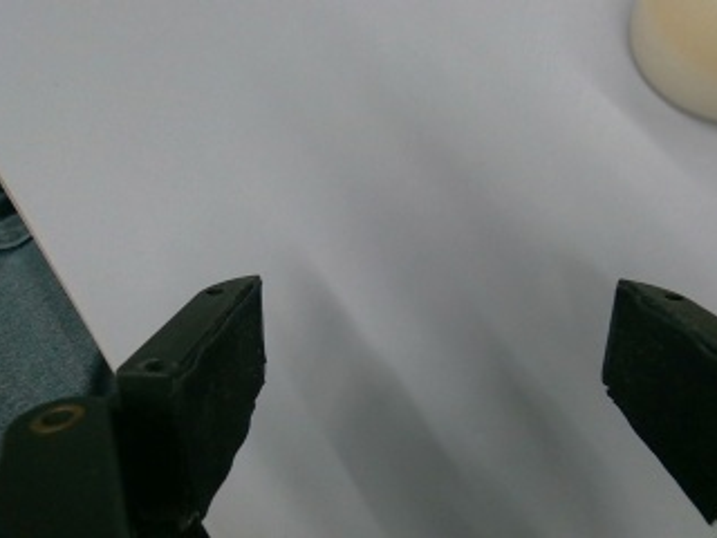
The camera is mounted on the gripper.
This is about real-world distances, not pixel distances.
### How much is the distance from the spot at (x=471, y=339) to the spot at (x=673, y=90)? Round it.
About 10 centimetres

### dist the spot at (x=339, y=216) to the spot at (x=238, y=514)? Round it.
About 8 centimetres

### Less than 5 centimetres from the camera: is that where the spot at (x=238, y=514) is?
No

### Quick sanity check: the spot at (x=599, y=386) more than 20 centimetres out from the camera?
No

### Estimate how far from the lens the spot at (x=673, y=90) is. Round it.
About 14 centimetres

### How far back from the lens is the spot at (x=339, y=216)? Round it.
About 14 centimetres

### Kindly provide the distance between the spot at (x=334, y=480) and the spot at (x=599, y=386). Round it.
About 7 centimetres

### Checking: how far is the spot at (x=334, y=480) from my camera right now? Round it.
About 12 centimetres

